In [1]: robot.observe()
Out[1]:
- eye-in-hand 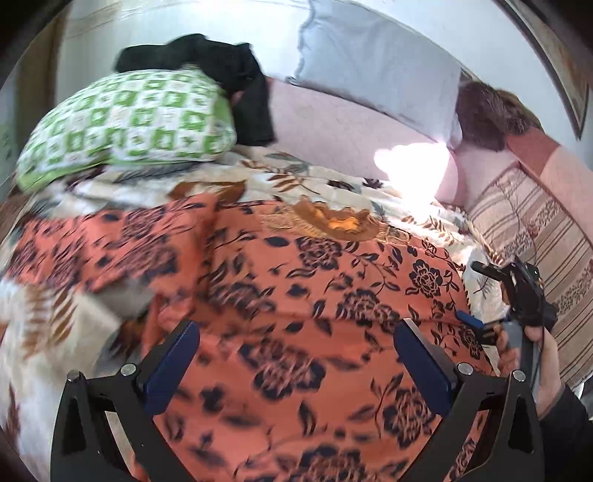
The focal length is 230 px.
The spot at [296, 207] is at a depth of thirty-eight centimetres.
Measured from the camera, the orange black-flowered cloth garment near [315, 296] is twenty-six centimetres away.
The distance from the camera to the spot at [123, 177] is thirty-three centimetres.
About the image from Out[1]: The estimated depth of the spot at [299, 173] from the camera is fifty centimetres.
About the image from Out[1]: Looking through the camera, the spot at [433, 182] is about fifty-seven centimetres away.
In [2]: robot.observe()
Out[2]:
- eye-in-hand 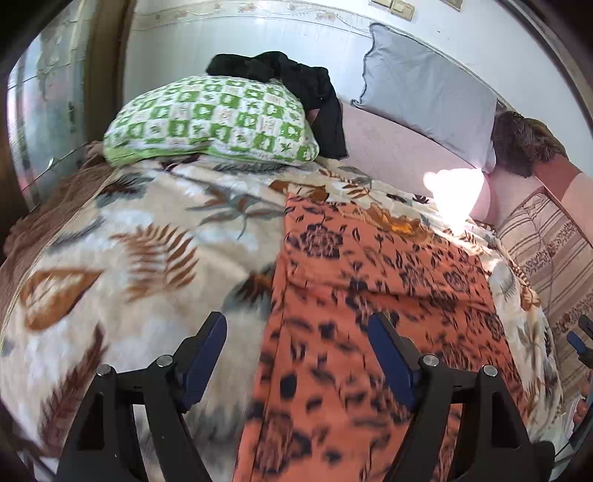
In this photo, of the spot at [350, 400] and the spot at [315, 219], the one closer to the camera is the spot at [350, 400].
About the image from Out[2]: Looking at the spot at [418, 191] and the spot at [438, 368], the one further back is the spot at [418, 191].
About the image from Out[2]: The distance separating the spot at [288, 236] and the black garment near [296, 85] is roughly forty-seven centimetres.
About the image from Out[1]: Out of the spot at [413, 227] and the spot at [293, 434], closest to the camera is the spot at [293, 434].
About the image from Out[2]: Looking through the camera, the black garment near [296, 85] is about fifty centimetres away.
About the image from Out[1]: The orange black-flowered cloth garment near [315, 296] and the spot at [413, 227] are thirty-five centimetres apart.
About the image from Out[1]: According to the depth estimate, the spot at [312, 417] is sixteen centimetres from the camera.
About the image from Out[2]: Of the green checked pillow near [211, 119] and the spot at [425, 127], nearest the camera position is the green checked pillow near [211, 119].
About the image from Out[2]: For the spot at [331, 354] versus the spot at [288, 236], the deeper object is the spot at [288, 236].
